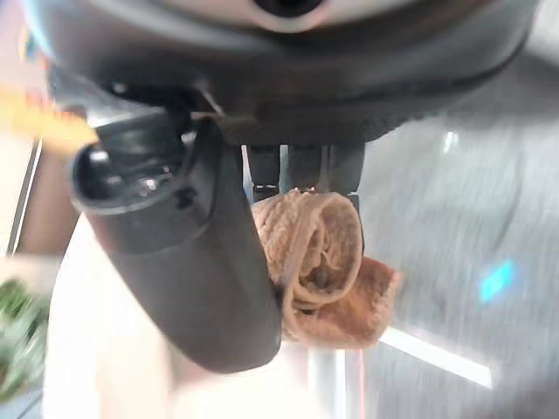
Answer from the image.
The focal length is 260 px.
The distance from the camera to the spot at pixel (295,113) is 0.060 metres.
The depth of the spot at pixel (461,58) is 0.049 metres.
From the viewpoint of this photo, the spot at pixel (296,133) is 0.070 metres away.
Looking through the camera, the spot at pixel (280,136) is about 0.071 metres away.
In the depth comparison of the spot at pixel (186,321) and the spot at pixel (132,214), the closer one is the spot at pixel (132,214).
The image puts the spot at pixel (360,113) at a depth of 0.061 metres.
